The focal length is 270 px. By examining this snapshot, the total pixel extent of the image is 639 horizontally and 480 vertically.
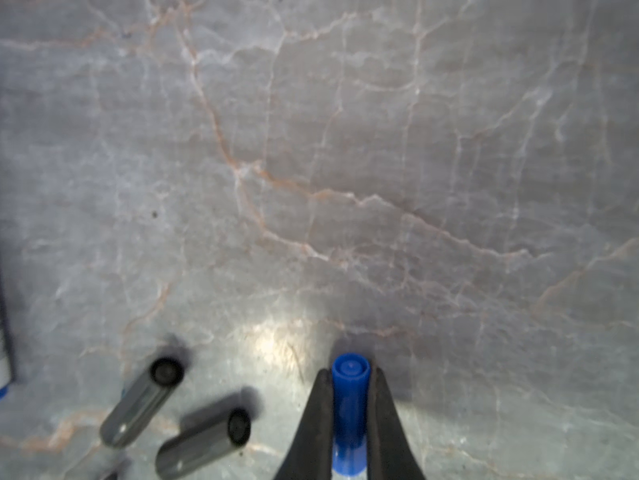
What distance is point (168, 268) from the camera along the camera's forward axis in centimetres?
10.7

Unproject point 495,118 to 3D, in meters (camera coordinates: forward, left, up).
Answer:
(0.073, -0.052, 0.034)

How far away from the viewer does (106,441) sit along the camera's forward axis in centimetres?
11.1

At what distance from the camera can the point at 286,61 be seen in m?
0.084

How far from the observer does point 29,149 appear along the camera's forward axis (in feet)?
0.363

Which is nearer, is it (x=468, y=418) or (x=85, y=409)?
(x=468, y=418)

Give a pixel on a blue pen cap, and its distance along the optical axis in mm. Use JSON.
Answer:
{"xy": [348, 399], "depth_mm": 86}

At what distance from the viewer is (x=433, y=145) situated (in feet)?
0.257

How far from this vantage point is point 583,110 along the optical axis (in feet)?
0.222

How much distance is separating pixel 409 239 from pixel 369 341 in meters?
0.037

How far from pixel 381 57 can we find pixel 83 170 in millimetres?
111

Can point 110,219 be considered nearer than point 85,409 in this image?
Yes

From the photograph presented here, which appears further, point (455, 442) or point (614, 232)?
point (455, 442)

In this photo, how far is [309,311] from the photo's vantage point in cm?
9.8

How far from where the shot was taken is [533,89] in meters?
0.070

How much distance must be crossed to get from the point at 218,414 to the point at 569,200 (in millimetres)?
142

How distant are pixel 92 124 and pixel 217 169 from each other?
0.049 meters

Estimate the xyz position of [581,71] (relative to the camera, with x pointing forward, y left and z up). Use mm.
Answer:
(66, -73, 44)
